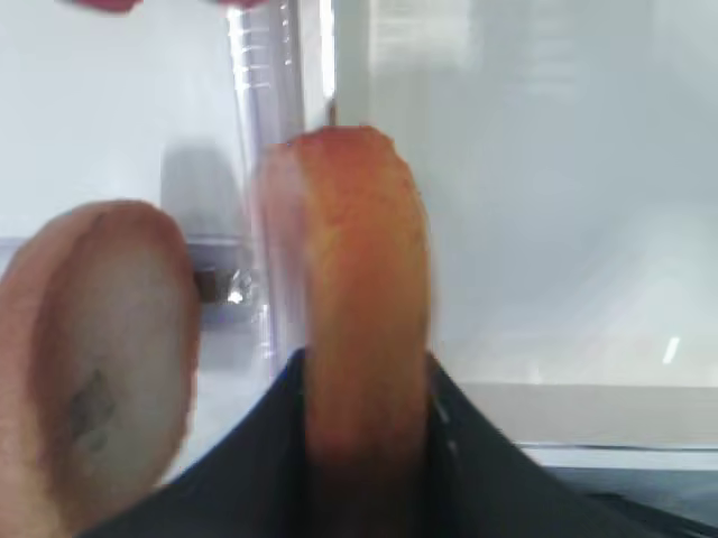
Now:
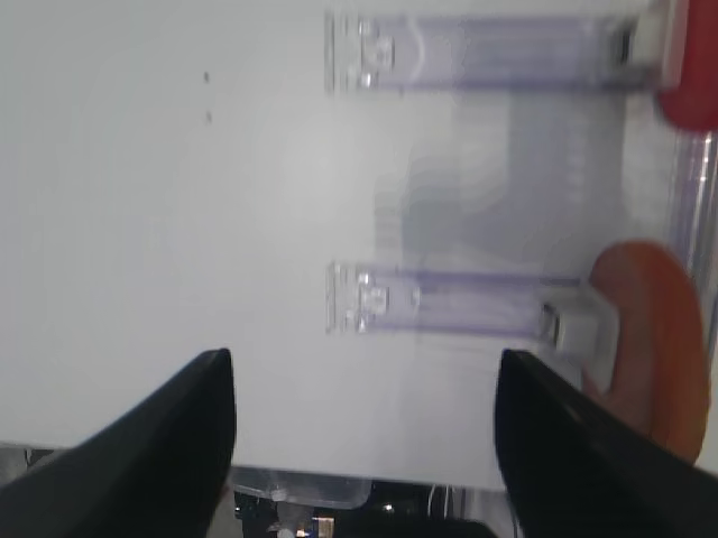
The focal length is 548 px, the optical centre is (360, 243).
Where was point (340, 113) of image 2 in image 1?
out of view
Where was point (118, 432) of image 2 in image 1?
on the gripper
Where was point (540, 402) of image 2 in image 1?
on the gripper
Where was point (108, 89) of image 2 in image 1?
out of view
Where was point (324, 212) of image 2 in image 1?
out of view
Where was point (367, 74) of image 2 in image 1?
out of view
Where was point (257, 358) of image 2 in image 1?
out of view
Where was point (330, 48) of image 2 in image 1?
out of view
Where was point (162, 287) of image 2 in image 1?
out of view
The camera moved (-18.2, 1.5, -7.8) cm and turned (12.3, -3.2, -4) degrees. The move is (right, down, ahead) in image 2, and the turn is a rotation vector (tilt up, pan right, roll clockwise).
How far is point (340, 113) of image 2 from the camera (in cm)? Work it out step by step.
Match in image 1: out of view, so can't triangulate
Depth: about 27.6 cm
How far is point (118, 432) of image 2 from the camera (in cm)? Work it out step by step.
Match in image 1: it moves with the camera, so can't triangulate
Depth: about 8.3 cm
